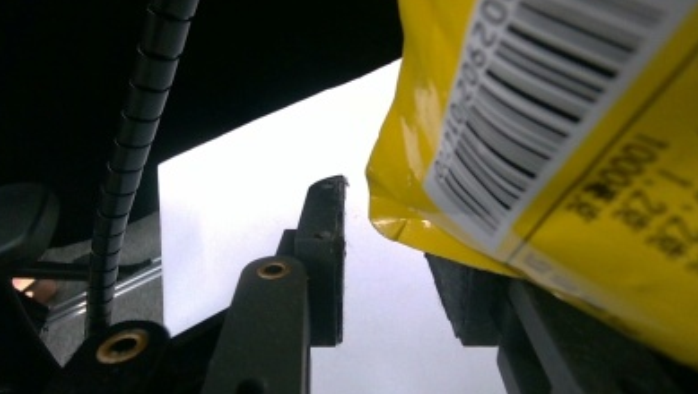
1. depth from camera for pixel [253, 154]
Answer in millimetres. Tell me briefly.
The estimated depth of pixel [253, 154] from the camera is 349 mm.
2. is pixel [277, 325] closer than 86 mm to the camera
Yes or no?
Yes.
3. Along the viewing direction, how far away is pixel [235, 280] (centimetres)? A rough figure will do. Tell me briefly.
Measured from the camera, pixel [235, 280] is 26 cm away.
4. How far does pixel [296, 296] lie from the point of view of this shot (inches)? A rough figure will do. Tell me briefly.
Pixel [296, 296] lies at roughly 3 in from the camera.
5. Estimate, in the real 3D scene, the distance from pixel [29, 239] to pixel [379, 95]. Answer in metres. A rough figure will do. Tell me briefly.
Going straight from pixel [29, 239] to pixel [379, 95] covers 0.27 m.
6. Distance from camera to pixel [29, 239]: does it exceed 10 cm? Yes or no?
Yes.
